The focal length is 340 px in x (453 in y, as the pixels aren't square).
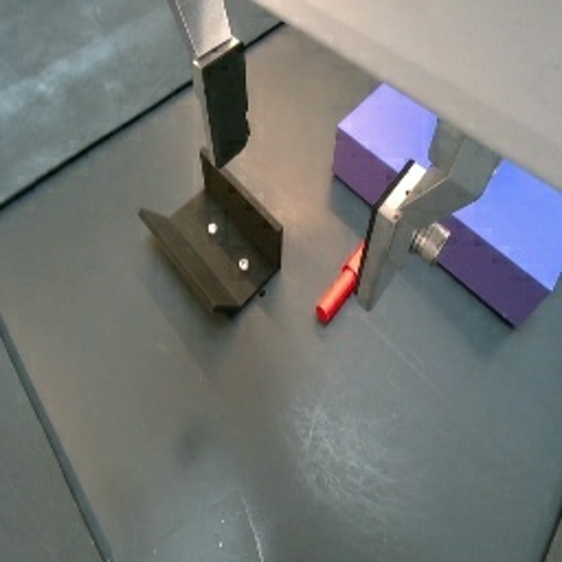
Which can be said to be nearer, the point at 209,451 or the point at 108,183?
the point at 209,451

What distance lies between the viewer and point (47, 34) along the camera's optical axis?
1.332 feet

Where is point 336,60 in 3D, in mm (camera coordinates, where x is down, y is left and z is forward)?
(-255, -96, 526)

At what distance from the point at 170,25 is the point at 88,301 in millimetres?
318

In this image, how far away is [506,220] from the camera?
0.316m

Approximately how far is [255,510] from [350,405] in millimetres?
101

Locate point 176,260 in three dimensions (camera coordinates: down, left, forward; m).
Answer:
(-0.014, 0.090, 0.315)

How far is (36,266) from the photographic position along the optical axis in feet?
1.171

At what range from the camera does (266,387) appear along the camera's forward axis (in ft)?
0.993

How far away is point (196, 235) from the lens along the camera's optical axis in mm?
366

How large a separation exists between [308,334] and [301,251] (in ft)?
0.247

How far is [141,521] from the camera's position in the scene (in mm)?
257

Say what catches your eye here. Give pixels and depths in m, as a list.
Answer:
- red peg (341, 286): 0.327 m
- fixture (216, 246): 0.360 m
- board (396, 137): 0.366 m

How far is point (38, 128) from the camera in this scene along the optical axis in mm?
401

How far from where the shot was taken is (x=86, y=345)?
31.9 centimetres

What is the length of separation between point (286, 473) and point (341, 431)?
0.053 metres

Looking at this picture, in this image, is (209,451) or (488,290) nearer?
(209,451)

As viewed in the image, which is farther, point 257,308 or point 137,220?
point 137,220
